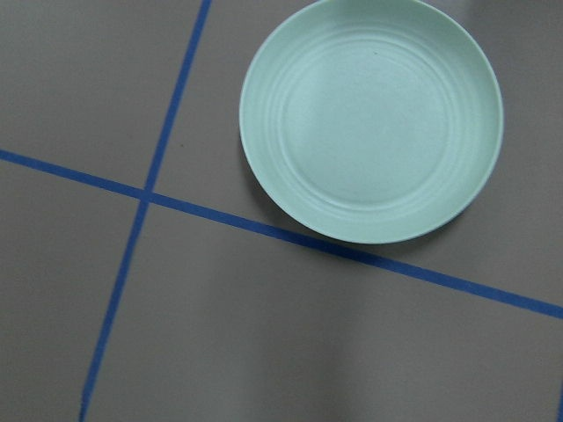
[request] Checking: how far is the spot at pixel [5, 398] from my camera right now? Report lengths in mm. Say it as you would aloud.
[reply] three hundred ninety-two millimetres
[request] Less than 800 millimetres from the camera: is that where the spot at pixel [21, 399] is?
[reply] yes
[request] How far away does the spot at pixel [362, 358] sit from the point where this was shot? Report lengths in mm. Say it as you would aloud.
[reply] three hundred sixty millimetres
